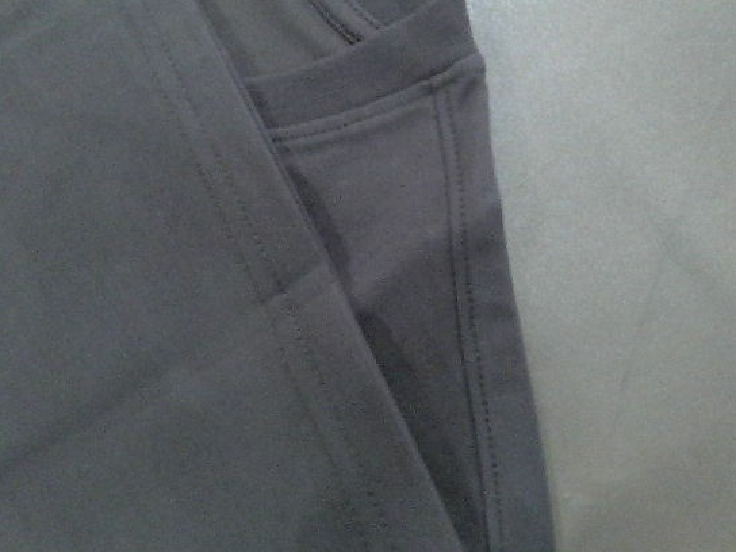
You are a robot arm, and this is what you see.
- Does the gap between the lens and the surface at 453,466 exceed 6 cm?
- yep
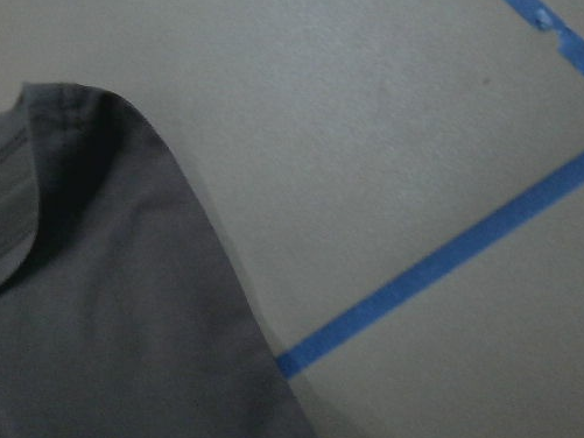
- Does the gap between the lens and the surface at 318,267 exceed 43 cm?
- nope
